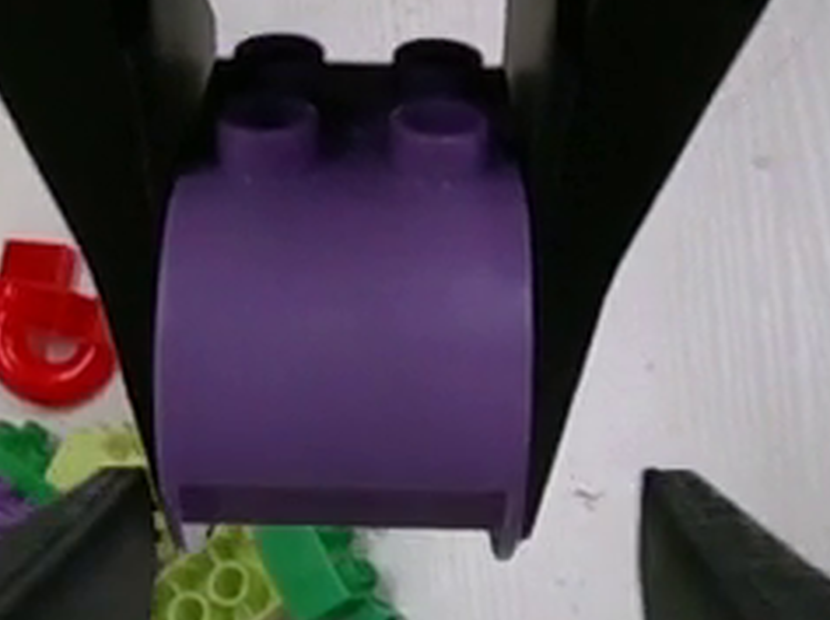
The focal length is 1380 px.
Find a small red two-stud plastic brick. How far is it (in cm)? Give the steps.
Location: (54, 355)
Edges: (18, 239), (66, 407)
Span in pixels = sqrt((66 - 18)**2 + (407 - 239)**2) = 175 px
Physical span ~ 6.2 cm
Depth = focal length * physical span / span in pixels = 1380 * 6.2 / 175 = 48.9 cm
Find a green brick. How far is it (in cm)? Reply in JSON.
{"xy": [215, 607], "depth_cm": 42.7}
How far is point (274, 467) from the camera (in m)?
0.121
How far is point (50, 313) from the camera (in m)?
0.466
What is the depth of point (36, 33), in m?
0.111
